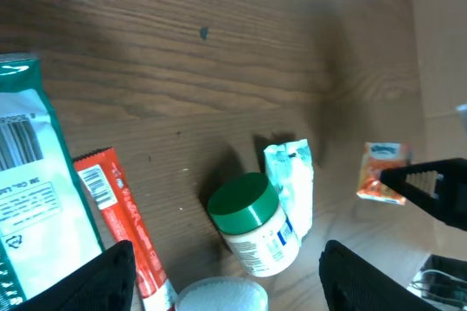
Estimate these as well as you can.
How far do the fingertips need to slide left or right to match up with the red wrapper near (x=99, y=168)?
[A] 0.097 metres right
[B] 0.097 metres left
B
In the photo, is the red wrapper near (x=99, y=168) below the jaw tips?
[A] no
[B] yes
A
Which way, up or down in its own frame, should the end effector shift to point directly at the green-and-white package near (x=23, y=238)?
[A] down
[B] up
A
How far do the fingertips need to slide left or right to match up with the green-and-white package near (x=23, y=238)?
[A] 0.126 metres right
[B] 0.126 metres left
B
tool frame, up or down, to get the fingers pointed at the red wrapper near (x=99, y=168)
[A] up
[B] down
B
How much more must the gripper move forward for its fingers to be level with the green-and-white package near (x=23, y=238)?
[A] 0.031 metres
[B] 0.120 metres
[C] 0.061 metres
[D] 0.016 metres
C
